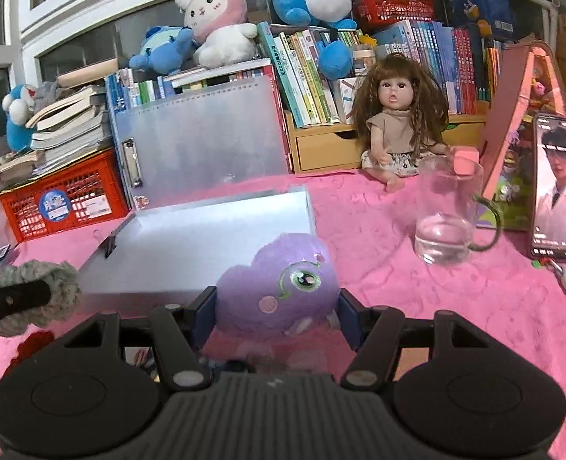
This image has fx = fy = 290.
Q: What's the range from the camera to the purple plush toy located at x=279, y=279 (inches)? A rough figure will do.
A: around 5 in
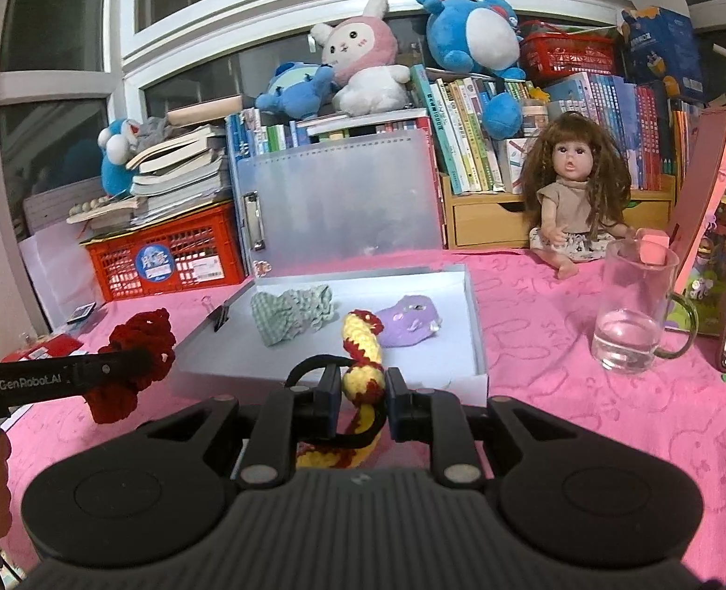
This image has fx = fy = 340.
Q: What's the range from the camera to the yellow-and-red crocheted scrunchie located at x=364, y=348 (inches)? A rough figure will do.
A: around 6 in
